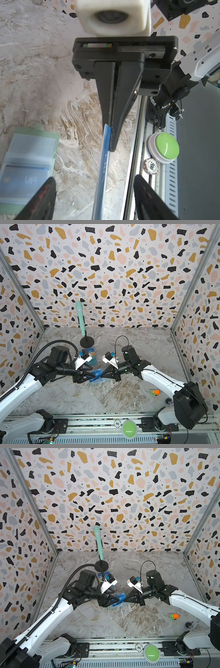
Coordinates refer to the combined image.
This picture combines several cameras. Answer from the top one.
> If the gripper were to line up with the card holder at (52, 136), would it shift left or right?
Left.
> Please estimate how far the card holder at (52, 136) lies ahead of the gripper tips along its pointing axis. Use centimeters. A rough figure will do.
Approx. 20 cm.
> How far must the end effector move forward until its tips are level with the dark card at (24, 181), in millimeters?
Approx. 117 mm.
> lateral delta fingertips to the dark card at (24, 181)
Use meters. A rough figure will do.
Left 0.14 m.
